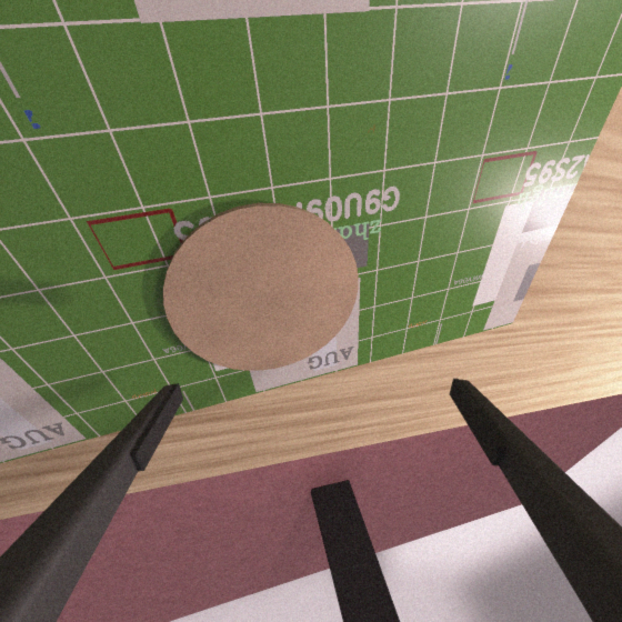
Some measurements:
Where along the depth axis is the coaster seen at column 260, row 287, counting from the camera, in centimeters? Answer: 13.8 centimeters
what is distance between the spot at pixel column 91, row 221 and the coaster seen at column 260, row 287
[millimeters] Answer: 69 millimeters
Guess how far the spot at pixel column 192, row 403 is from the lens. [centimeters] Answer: 17.7 centimeters
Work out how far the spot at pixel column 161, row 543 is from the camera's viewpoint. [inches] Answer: 76.5 inches
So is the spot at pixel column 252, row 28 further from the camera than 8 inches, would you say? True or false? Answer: false
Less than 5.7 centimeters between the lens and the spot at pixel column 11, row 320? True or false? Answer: false
